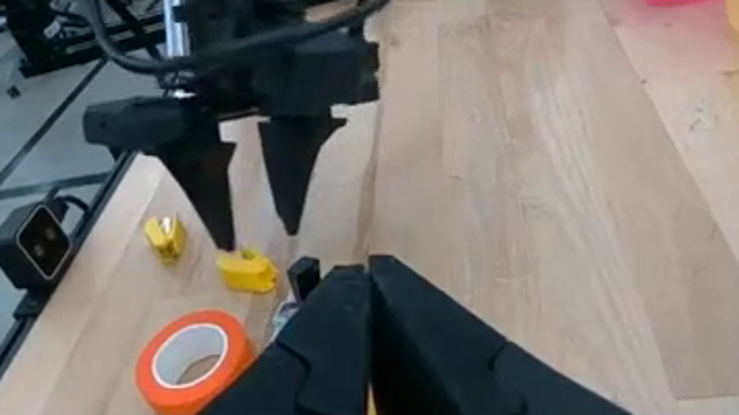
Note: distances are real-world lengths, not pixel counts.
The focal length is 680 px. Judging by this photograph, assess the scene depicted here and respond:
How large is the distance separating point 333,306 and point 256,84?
282 mm

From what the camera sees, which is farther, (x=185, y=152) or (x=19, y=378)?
(x=19, y=378)

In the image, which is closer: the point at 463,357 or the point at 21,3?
the point at 463,357

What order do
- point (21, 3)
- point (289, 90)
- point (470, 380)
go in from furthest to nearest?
point (21, 3)
point (289, 90)
point (470, 380)

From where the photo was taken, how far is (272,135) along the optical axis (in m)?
0.411

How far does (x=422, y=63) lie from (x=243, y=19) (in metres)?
0.275

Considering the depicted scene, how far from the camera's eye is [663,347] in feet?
1.034

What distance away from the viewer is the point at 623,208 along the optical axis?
1.280 ft

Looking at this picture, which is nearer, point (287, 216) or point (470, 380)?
point (470, 380)

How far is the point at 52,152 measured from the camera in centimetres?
268.5

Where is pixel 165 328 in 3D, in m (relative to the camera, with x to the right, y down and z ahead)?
(-0.114, 0.067, 0.365)

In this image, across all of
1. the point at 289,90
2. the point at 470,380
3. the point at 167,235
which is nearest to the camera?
the point at 470,380

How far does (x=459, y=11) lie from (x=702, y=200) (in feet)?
1.158

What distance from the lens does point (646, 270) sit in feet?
1.153

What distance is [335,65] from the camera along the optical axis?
1.098 ft

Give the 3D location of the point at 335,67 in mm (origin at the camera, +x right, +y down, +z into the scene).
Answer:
(-18, -71, 336)

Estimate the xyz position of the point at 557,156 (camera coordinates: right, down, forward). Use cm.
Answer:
(11.9, -3.3, 44.3)

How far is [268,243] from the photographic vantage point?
44.5cm

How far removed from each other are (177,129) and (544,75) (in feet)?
1.021

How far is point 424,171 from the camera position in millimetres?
466

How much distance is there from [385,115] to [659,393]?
0.306 meters

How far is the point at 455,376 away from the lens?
6.8 centimetres

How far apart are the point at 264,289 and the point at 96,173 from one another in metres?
2.244
